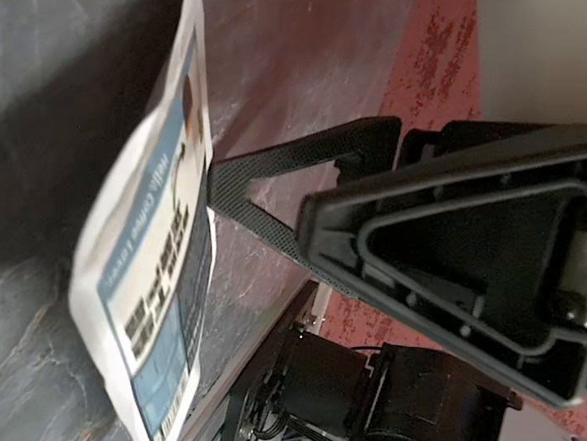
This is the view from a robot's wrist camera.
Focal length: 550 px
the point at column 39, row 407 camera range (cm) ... 12.8
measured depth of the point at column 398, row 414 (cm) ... 39.6
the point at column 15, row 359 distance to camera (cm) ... 11.2
